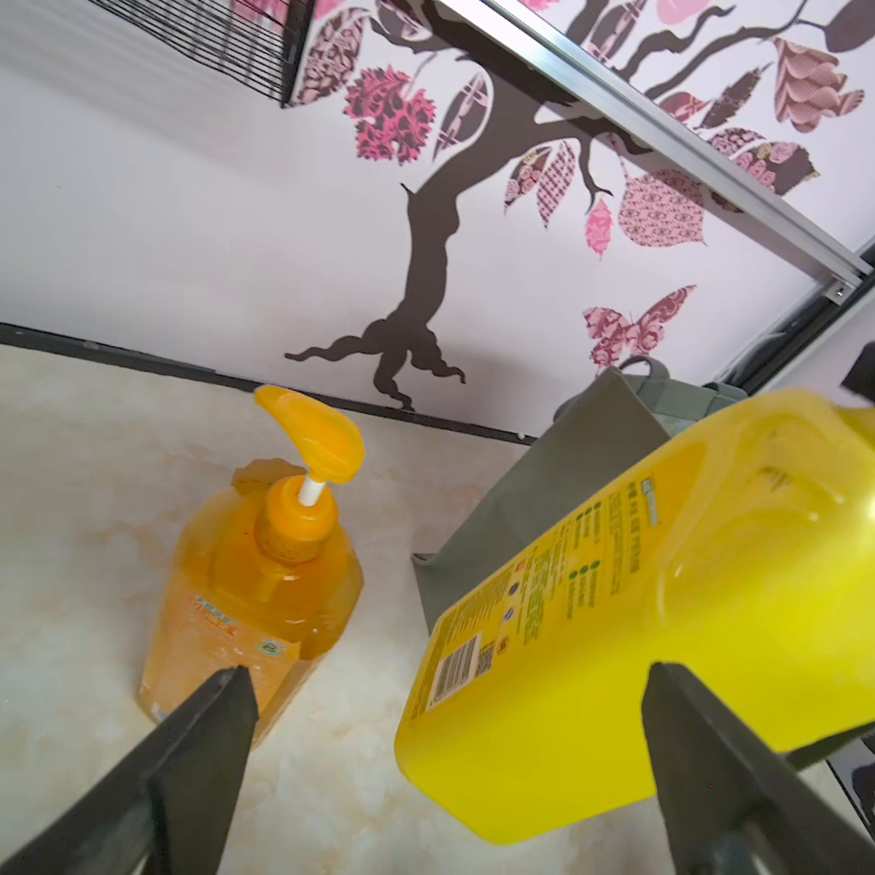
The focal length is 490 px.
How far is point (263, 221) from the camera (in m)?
0.484
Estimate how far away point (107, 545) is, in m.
0.382
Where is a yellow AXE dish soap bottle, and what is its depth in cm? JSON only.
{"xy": [725, 592], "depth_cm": 12.4}
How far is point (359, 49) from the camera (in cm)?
40.8
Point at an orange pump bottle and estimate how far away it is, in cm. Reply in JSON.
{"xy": [255, 592], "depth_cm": 22.7}
